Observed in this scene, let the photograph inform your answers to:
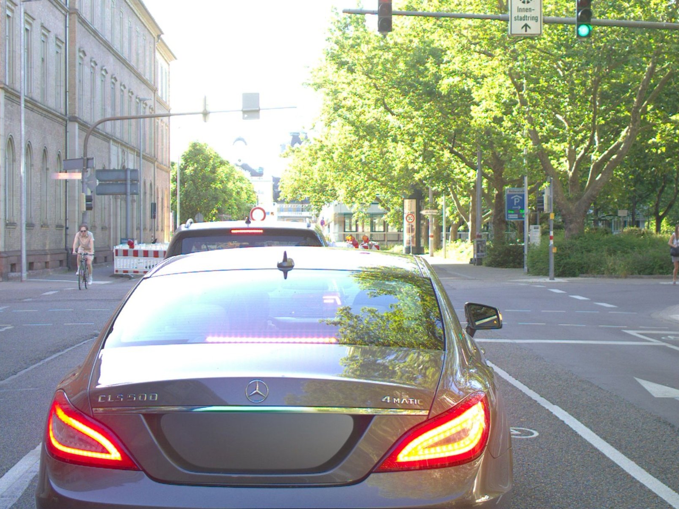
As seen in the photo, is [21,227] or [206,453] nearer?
[206,453]

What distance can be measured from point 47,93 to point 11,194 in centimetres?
678

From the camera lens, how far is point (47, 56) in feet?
163

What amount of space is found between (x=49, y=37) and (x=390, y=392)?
46626 mm

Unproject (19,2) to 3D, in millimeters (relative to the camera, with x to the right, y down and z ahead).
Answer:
(-9945, -7773, 44998)

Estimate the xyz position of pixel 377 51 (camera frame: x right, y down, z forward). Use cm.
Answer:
(189, -991, 7130)

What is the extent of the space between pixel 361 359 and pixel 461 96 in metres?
61.7

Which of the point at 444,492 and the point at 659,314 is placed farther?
the point at 659,314

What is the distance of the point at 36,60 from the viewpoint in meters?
44.5

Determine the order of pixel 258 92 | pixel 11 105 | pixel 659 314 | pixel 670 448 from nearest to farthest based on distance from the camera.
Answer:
1. pixel 670 448
2. pixel 659 314
3. pixel 11 105
4. pixel 258 92

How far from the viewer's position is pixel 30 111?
46.8 m

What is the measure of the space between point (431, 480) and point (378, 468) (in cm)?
19

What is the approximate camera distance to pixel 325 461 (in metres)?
4.99

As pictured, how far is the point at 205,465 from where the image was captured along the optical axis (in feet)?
16.5

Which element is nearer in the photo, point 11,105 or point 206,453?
point 206,453

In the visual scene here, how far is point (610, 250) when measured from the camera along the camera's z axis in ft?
167

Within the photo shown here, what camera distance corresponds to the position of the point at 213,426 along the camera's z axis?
504cm

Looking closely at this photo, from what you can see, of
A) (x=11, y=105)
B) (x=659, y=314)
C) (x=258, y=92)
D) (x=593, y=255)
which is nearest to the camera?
(x=659, y=314)

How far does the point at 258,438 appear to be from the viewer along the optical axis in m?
5.05

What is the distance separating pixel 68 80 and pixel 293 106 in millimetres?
10722

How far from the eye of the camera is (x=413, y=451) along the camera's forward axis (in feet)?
16.4

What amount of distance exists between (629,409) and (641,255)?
122 feet

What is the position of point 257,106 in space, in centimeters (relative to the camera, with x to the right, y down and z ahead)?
(-270, -485, 4790)
